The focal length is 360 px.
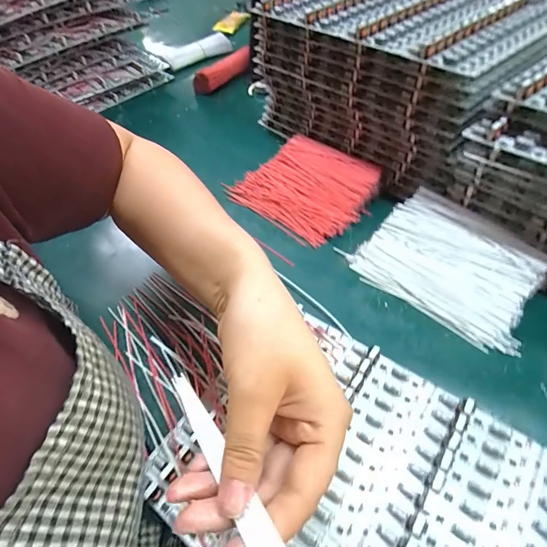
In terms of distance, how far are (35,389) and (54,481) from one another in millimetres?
41

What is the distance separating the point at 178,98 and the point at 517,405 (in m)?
0.70

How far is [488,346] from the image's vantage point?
30.9cm

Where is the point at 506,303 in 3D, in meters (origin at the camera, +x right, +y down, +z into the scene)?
(0.205, 0.026, 0.319)

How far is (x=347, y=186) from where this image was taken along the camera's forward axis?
1.413ft

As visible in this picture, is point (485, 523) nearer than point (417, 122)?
Yes

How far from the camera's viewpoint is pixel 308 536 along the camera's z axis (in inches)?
9.10

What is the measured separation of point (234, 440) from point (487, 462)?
0.20 metres

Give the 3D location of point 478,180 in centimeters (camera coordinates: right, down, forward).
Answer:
(19.7, -8.9, 34.7)

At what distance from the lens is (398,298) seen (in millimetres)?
346

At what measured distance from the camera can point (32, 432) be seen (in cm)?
14.8

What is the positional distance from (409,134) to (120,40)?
56.4cm

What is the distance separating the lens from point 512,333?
30.8 centimetres

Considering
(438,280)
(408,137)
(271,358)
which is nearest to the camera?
(271,358)

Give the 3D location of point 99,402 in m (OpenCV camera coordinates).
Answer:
(-0.084, 0.062, 0.170)

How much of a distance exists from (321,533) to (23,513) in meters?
0.17

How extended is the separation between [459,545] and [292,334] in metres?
0.18

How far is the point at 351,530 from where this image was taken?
0.766ft

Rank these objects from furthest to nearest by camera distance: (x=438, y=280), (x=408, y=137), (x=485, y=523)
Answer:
(x=408, y=137)
(x=438, y=280)
(x=485, y=523)

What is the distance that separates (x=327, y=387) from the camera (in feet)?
0.55

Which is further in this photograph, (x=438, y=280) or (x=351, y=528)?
(x=438, y=280)

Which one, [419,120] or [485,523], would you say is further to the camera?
[419,120]

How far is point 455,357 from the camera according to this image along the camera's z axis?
1.016ft
